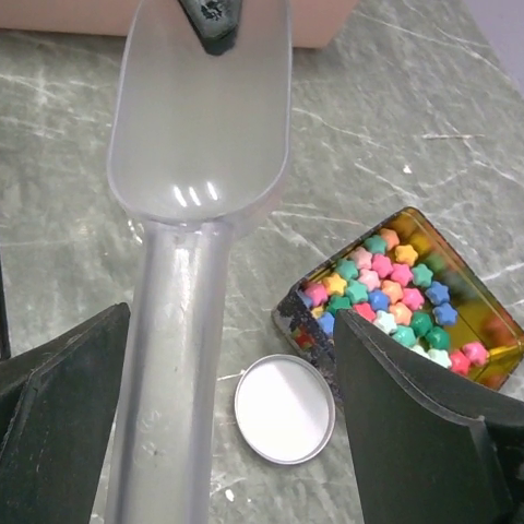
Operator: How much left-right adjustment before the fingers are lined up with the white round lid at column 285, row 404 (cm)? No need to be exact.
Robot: right by 4
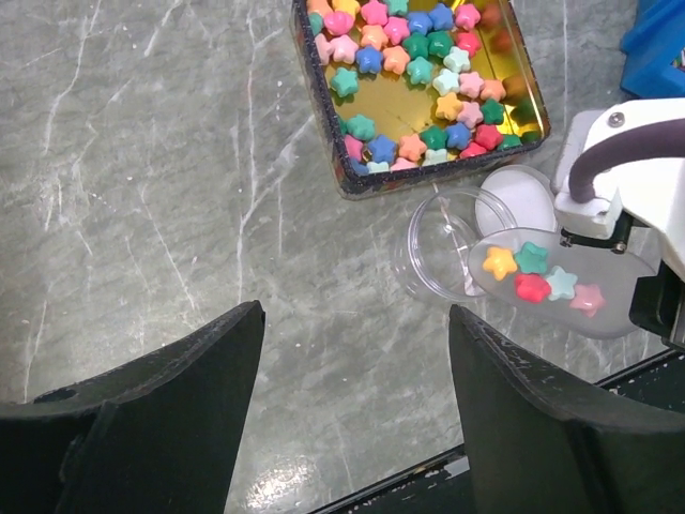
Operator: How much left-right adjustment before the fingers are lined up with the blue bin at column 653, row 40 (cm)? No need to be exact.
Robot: right by 26
